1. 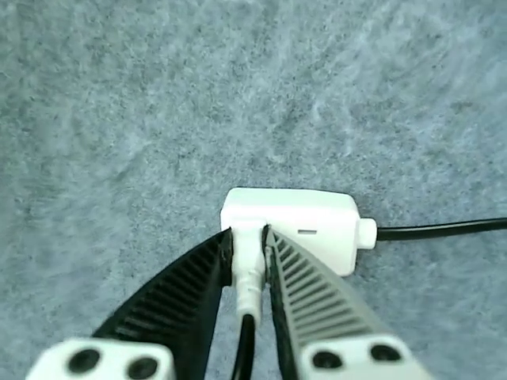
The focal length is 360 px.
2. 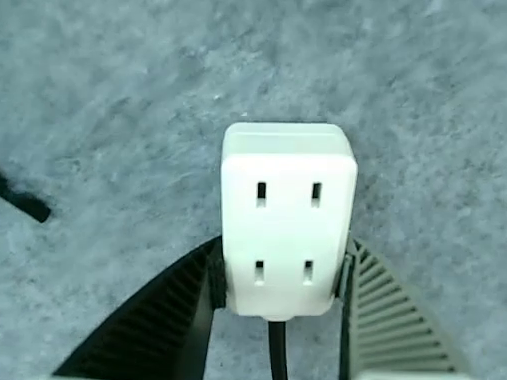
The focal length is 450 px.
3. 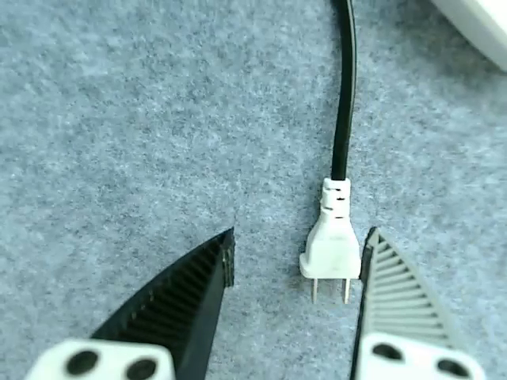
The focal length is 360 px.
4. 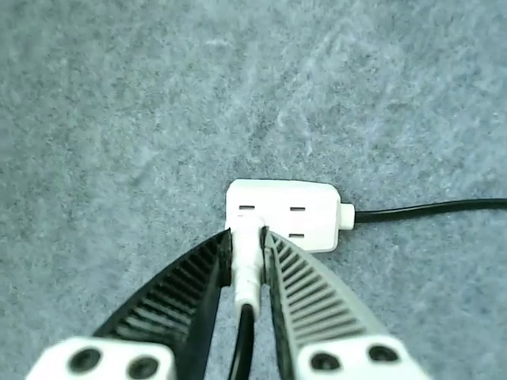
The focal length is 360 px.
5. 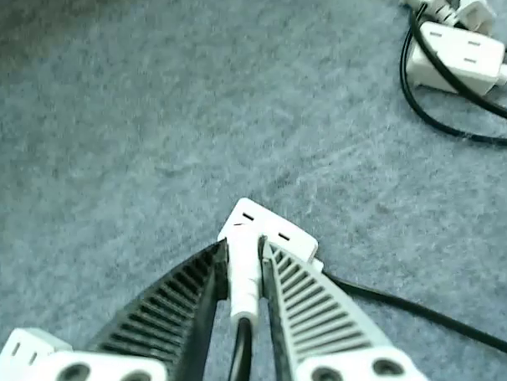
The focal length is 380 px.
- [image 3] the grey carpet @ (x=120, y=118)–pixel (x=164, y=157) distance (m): 0.021
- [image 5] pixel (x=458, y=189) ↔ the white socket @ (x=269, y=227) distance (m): 0.110
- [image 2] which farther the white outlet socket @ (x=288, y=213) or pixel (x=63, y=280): pixel (x=63, y=280)
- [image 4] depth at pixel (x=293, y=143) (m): 0.166
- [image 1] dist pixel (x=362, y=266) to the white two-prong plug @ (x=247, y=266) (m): 0.044
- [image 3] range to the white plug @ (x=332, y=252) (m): 0.135
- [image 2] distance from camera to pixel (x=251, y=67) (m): 0.104
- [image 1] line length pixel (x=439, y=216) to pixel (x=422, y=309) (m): 0.041
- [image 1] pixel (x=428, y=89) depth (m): 0.104
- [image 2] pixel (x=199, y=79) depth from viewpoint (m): 0.105
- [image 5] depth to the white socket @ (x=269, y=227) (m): 0.205
